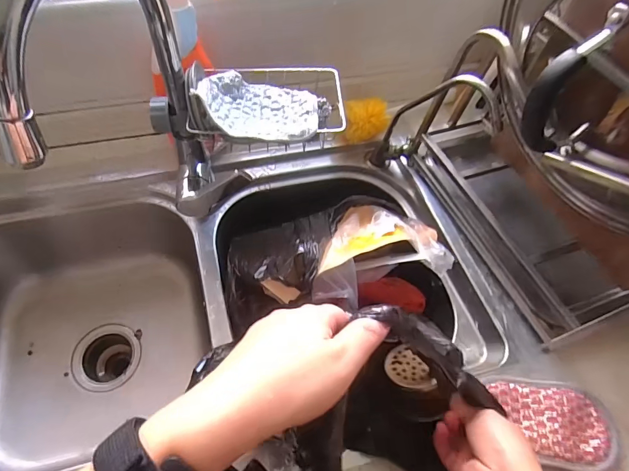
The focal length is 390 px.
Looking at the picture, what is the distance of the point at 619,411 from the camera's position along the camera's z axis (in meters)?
0.48

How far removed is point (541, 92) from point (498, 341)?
305 mm

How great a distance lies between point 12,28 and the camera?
222mm

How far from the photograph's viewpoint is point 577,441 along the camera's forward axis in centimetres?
43.5

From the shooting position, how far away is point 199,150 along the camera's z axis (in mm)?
502

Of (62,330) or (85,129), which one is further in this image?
(62,330)

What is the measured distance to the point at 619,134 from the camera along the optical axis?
407 mm

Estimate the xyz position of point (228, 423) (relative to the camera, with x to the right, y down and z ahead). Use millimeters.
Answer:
(-40, 87, 176)

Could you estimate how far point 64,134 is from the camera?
565mm

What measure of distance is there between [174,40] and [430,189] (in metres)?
0.41

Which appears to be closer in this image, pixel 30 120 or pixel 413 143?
pixel 30 120

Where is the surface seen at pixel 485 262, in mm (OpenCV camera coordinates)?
(228, 37, 551)

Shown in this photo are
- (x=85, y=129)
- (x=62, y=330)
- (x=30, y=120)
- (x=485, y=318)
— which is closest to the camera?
(x=30, y=120)

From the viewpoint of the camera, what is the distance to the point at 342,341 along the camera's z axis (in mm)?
222

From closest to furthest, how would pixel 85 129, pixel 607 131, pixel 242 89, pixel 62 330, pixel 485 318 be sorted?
pixel 607 131 < pixel 242 89 < pixel 485 318 < pixel 85 129 < pixel 62 330

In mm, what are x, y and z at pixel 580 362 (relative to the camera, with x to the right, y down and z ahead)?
(320, 155, 509)

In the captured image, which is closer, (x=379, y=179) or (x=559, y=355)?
(x=559, y=355)

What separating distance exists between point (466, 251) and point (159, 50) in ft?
1.50

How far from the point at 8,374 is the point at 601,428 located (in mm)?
791

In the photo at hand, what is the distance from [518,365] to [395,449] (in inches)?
7.51

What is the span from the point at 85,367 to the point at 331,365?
0.59m

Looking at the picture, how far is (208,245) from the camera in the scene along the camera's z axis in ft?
1.80

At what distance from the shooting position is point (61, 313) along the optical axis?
2.159ft
